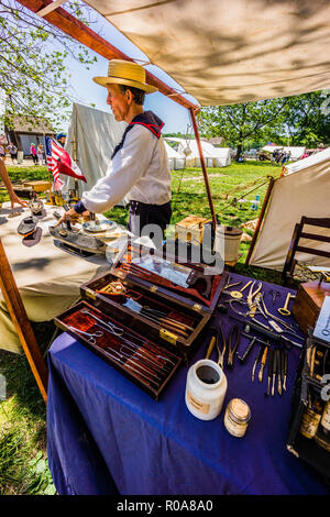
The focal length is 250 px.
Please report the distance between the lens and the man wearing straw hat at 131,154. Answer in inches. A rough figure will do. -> 48
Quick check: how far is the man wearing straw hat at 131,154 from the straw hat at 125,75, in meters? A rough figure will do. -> 0.47
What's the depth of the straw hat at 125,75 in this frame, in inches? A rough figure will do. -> 52
